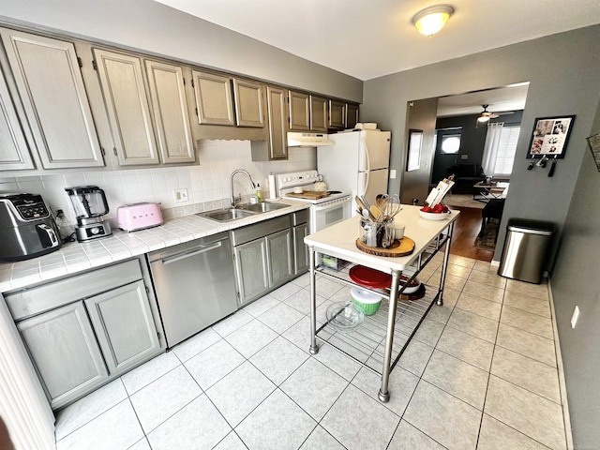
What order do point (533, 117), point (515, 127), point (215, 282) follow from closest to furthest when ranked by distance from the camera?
1. point (215, 282)
2. point (533, 117)
3. point (515, 127)

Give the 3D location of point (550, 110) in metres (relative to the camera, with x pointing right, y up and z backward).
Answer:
(2.49, 1.14, -2.39)

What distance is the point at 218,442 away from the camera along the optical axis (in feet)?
4.19

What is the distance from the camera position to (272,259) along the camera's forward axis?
248 cm

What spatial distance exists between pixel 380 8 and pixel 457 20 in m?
0.73

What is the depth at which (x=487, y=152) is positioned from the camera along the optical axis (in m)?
7.93

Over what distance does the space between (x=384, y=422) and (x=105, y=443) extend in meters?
1.52

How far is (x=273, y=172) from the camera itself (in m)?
3.04

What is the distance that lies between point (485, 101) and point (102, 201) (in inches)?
291

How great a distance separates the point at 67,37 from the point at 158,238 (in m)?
1.28

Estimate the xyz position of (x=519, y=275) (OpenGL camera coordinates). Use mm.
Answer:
(2439, -556, -2672)

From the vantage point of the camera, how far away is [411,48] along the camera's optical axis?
2.46 metres

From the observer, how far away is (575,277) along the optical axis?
1.78m

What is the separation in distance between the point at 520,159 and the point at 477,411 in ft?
8.48

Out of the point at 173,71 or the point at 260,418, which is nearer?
the point at 260,418

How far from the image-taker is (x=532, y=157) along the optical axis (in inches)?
101

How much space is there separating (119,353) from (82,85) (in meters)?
1.72

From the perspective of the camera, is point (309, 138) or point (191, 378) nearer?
point (191, 378)

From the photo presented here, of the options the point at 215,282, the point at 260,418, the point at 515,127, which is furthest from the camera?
the point at 515,127

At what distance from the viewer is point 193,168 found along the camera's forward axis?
7.65ft

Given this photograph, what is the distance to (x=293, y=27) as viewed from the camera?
6.60ft

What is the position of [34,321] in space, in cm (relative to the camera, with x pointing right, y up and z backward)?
(-141, -51, -128)

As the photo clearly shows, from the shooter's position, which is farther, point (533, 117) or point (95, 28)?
point (533, 117)
